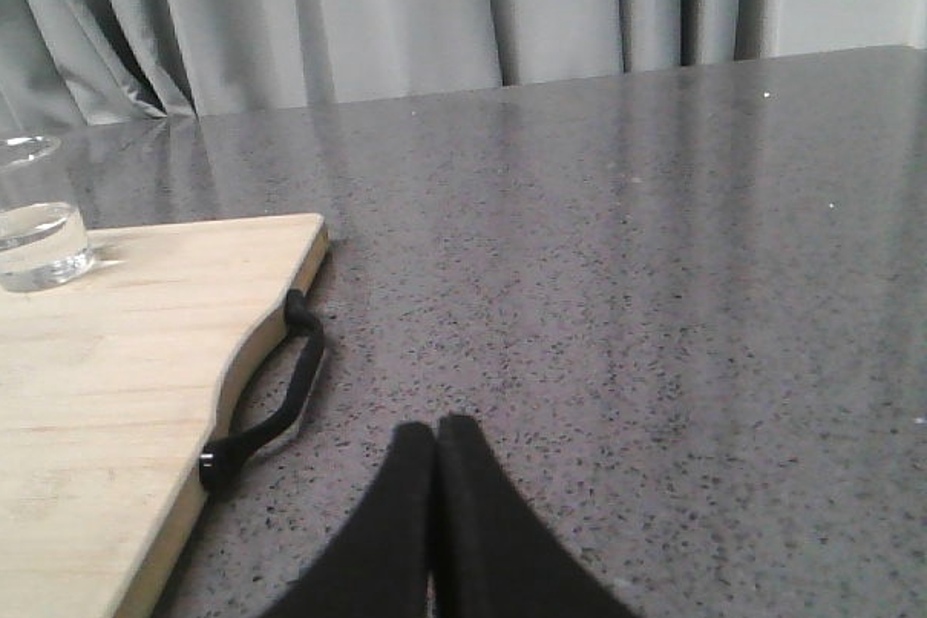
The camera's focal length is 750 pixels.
(1) How far must I translate sideways so my jaws align with the black strap handle at x=224, y=457? Use a full sentence.
Solution: Measured left/right from the fingertips, the black strap handle at x=224, y=457 sits 6.5 centimeters to the left.
(2) Given the gripper's current pointing direction, how far ahead of the fingertips is the black strap handle at x=224, y=457? Use a full sentence.
Solution: The gripper's remaining advance to be level with the black strap handle at x=224, y=457 is 9.4 centimeters.
